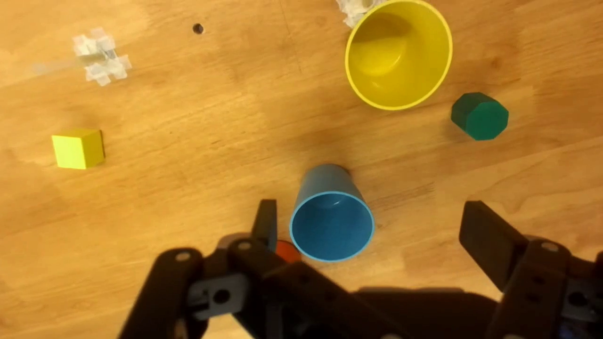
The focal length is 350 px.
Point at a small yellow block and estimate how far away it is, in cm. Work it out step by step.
Pixel: (77, 149)
Endpoints: (75, 128), (82, 169)
Apparent size = √((82 - 75)² + (169 - 128)²) = 42 px
Actual size ≈ 4.2 cm
Depth = focal length × actual size / apparent size = 350 × 4.2 / 42 = 35.0 cm
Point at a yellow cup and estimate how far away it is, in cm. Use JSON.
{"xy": [400, 53], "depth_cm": 32.0}
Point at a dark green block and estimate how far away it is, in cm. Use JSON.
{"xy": [481, 117], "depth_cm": 31.2}
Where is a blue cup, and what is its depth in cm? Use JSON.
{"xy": [332, 226], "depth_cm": 36.0}
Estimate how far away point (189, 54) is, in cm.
32.5
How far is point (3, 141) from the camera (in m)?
0.36
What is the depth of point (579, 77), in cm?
33.3
